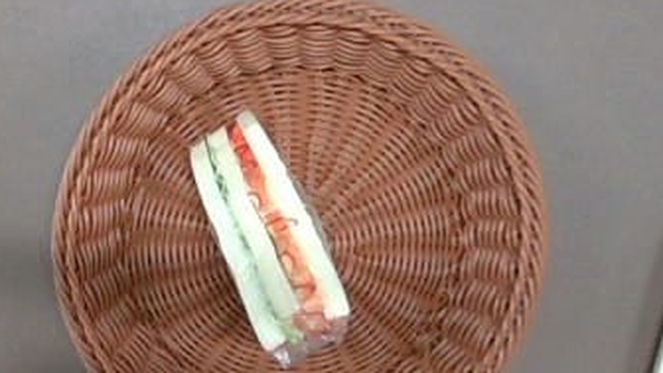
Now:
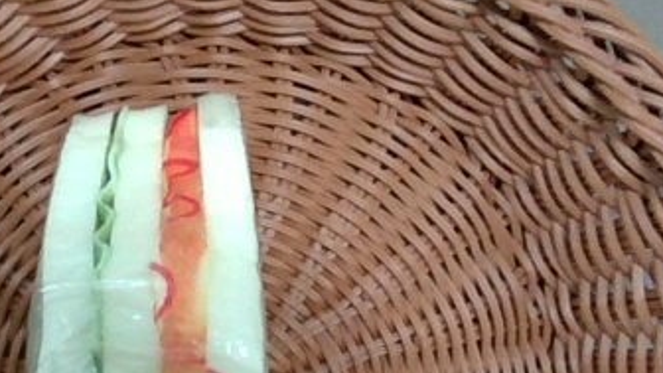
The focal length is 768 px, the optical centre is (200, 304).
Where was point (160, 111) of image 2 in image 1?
[222, 129]
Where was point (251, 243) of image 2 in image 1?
[279, 165]
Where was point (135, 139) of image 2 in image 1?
[217, 145]
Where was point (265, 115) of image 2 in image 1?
[265, 105]
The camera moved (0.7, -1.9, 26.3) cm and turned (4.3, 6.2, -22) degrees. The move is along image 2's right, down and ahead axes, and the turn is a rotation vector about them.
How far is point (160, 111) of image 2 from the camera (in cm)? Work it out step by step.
Same point in image 1: (222, 129)
Lens distortion: small
Corrected for the turn = (222, 129) rotated by (-4.3, -6.2, 22) degrees = (193, 193)
Shift in y = 193 − 111 = 82 px
Pixels from centre = 193 − 304 = -111 px
Depth = (focal length × move down − pixels from centre × move ahead) / shift = (768 × (-1.9) − (-111) × 26.3) / 82 = (-1459.2 − (-2919.3)) / 82 = 1460.1 / 82 = 17.8 cm
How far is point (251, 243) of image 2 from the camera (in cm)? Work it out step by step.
Same point in image 1: (279, 165)
Lens distortion: small
Corrected for the turn = (279, 165) rotated by (-4.3, -6.2, 22) degrees = (232, 247)
Shift in x = 232 − 251 = -19 px
Pixels from centre = 232 − 200 = 32 px
Depth = (focal length × move right − pixels from centre × move ahead) / shift = (768 × 0.7 − 32 × 26.3) / (-19) = (537.6 − 841.6) / (-19) = -304 / (-19) = 16.0 cm
